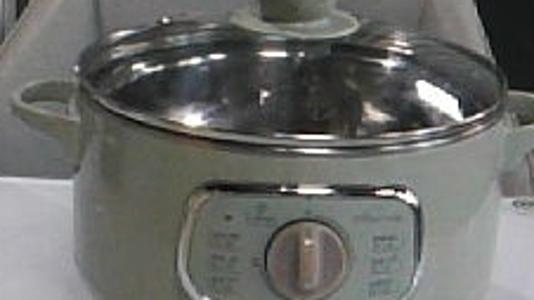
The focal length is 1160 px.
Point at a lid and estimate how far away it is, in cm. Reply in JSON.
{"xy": [291, 74], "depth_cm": 61.2}
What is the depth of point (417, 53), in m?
0.65
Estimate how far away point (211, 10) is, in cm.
101.4
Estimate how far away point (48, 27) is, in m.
0.97
